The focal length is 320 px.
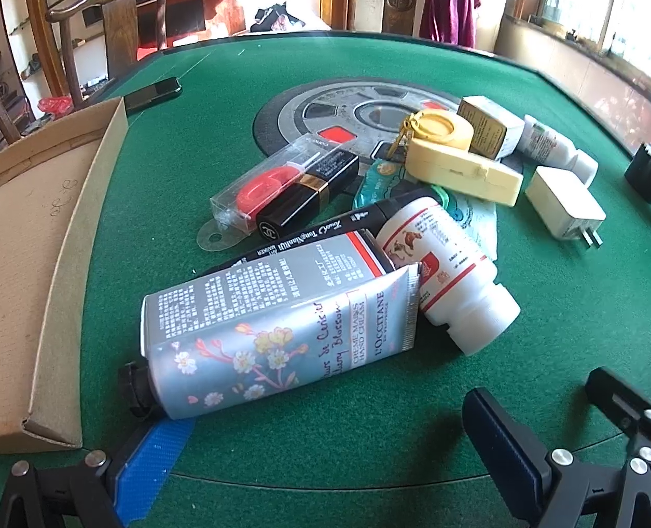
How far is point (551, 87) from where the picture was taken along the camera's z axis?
17.99 inches

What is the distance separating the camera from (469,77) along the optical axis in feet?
1.240

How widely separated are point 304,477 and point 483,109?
263 millimetres

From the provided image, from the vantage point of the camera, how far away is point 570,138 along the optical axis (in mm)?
292

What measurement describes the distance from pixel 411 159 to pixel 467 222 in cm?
4.3

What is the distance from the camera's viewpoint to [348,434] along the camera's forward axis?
105mm

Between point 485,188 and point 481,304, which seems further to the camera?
point 485,188

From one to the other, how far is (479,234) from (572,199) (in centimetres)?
9.7

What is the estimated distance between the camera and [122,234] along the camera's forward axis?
16.9 cm

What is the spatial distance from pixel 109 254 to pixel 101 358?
0.068 m

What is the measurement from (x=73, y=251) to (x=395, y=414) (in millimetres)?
172

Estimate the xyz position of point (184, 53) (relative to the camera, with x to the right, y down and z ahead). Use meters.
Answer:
(-0.273, -0.422, 0.483)

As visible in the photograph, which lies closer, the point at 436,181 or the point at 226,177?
the point at 436,181

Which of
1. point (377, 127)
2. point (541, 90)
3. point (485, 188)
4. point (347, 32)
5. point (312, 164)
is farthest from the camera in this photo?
point (347, 32)

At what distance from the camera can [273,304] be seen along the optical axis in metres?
0.101

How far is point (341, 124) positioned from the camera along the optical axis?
0.797 ft

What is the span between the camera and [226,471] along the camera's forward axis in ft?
0.310

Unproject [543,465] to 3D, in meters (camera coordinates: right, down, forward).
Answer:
(0.057, 0.051, 0.056)

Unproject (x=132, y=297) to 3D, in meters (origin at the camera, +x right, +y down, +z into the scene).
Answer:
(-0.098, 0.015, 0.141)

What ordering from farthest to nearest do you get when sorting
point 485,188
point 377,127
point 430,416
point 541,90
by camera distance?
1. point 541,90
2. point 377,127
3. point 485,188
4. point 430,416

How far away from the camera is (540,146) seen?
213 millimetres

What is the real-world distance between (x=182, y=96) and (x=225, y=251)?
0.267 meters

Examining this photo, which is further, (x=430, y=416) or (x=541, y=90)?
(x=541, y=90)
